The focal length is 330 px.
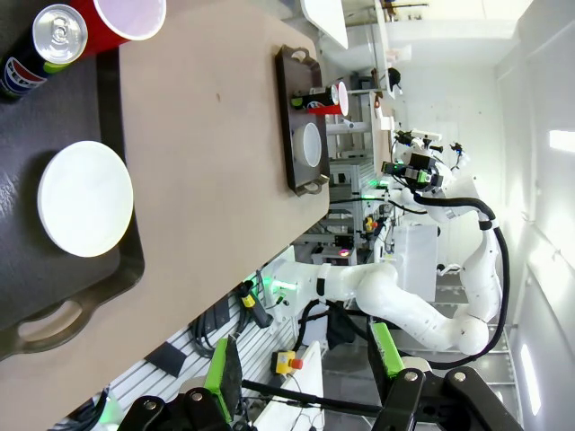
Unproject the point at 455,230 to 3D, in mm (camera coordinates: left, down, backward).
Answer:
(-2326, 135, -4077)

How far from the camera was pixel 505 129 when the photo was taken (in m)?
3.795

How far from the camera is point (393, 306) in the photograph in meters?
0.829

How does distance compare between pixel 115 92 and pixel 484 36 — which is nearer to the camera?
pixel 115 92

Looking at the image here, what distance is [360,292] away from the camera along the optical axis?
883 mm

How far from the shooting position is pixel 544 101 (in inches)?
103.87

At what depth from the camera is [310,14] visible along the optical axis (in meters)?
0.965

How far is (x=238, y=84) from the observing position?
1.965 ft

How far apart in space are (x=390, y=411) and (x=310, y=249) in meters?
3.414

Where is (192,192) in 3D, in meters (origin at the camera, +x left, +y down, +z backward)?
(0.148, -0.044, -0.498)

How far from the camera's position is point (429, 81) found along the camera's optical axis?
4.002 m

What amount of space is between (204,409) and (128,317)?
358 millimetres

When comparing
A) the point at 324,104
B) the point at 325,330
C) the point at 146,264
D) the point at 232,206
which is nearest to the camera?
the point at 146,264

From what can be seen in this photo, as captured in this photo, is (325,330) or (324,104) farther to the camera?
(325,330)

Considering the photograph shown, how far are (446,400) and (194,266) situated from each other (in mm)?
468

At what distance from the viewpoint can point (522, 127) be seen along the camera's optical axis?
10.728 feet

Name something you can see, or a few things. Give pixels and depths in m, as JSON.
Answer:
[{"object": "red stop button", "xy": [286, 362], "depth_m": 1.051}]

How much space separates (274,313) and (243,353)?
0.187m
